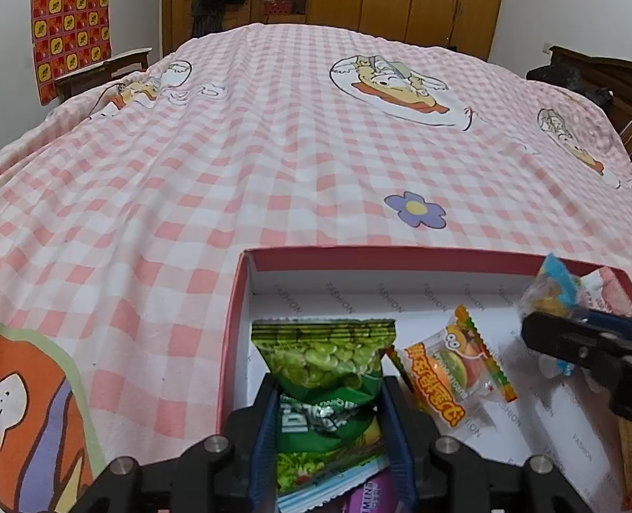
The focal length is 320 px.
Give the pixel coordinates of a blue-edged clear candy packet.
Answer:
[552, 292]

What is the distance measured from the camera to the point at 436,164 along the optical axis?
12.89 inches

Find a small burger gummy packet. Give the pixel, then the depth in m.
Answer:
(455,373), 0.116 m

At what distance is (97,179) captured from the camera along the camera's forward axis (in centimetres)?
24.5

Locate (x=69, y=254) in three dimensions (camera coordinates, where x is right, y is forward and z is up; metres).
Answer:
(-0.167, 0.170, 0.009)

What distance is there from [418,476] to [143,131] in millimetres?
413

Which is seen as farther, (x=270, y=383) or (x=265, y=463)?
(x=270, y=383)

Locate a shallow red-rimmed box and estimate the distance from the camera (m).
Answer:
(234, 342), 0.117 m

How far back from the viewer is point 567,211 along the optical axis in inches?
11.92

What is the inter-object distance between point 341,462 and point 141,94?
62.7 cm

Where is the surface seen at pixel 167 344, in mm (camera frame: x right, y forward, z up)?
(-70, 135, -39)

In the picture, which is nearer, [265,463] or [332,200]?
[265,463]

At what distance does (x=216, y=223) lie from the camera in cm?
20.1

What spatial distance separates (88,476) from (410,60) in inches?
35.28

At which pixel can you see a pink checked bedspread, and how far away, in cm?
[289,164], 27.2 cm

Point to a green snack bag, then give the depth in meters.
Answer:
(325, 379), 0.099 meters

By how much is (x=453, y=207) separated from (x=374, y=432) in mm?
215

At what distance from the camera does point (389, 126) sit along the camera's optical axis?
0.40 metres

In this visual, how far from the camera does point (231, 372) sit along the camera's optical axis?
10.7 centimetres

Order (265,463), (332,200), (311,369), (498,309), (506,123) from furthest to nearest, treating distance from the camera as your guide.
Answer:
(506,123)
(332,200)
(498,309)
(311,369)
(265,463)

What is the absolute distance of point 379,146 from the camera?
0.34 meters

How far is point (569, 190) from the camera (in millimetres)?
310
